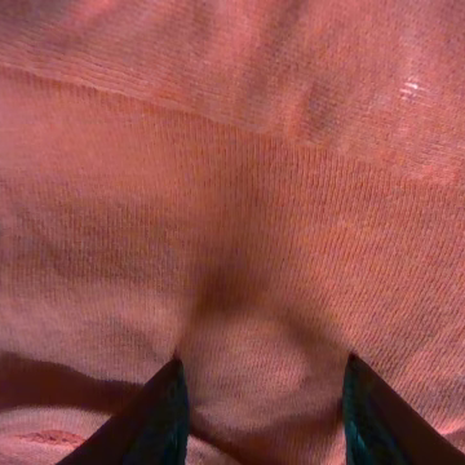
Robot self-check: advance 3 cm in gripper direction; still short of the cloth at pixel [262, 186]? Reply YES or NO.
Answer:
NO
